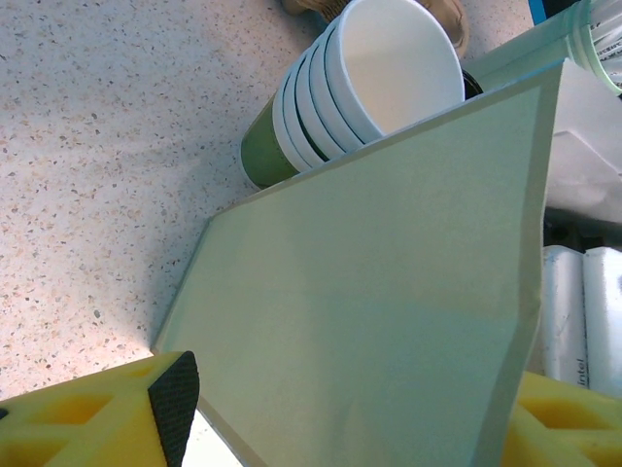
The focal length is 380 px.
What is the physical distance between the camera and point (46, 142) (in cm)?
25.5

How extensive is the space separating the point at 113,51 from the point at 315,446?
0.31m

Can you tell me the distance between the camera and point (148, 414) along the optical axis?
2.75 inches

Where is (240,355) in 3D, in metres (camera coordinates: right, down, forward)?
(-0.027, 0.046, 0.142)

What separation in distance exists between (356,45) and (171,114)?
0.17 meters

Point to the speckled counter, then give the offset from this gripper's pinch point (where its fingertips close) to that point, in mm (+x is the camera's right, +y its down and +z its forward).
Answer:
(97, 146), offset (-155, -97, 178)

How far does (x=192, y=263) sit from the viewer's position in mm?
287

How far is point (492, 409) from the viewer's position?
6.7 centimetres

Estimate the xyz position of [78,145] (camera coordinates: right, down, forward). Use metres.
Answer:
(-0.164, -0.062, 0.265)

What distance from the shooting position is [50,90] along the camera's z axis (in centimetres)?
26.0

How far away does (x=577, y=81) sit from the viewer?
7.8 centimetres

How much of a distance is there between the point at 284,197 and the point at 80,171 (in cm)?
17.3

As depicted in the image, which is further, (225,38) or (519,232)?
(225,38)

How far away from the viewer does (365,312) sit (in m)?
0.10

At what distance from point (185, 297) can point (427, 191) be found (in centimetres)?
20.5

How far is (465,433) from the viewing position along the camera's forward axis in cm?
6.4

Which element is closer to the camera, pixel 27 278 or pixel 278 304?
pixel 278 304

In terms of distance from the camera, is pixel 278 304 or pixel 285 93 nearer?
pixel 278 304
